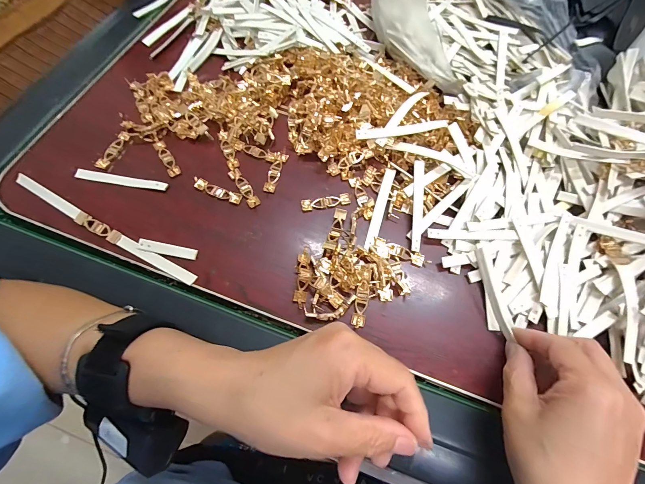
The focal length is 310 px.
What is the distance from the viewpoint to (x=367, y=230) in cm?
30.9

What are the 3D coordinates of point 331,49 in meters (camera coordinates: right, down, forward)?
(0.011, -0.237, 0.381)

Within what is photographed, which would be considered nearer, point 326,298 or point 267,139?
point 326,298

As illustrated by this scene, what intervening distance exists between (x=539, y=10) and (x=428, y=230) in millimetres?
337

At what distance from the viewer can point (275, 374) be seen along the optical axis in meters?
0.17

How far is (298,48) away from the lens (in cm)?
38.7

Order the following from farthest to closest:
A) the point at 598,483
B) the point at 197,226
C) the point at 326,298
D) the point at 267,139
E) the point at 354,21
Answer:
the point at 354,21 > the point at 267,139 > the point at 197,226 > the point at 326,298 > the point at 598,483

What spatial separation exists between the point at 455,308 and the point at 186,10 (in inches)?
20.37

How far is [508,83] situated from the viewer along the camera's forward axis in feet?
1.22

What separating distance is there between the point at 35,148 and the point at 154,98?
0.14 meters

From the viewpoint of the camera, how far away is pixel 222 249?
298 millimetres

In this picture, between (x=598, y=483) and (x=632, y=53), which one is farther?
(x=632, y=53)

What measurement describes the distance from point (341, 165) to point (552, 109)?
0.803 ft

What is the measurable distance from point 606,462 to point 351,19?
0.54m

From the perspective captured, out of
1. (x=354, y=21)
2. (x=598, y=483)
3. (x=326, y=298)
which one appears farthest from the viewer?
(x=354, y=21)

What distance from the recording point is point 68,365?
193mm

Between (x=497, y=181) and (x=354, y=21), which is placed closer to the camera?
(x=497, y=181)

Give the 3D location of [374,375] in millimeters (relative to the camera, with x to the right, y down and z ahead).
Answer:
(30, 76, 176)

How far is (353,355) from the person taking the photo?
0.567ft

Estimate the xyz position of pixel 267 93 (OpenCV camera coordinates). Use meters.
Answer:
(-0.063, -0.172, 0.360)

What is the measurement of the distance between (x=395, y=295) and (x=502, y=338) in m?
0.10

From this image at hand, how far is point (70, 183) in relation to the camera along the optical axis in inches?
12.83

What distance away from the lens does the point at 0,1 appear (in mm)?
734
